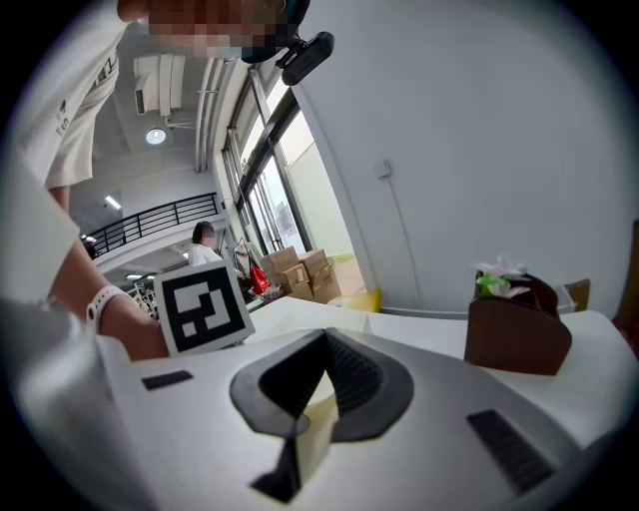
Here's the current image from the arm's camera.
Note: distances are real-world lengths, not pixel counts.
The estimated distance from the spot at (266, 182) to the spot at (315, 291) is 2011 millimeters.
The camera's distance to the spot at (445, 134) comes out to 447 millimeters.
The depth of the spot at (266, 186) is 2317 millimeters.
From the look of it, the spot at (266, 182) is 2274 millimeters from the camera.
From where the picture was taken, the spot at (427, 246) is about 677 millimeters away.
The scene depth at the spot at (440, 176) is 536 millimeters.
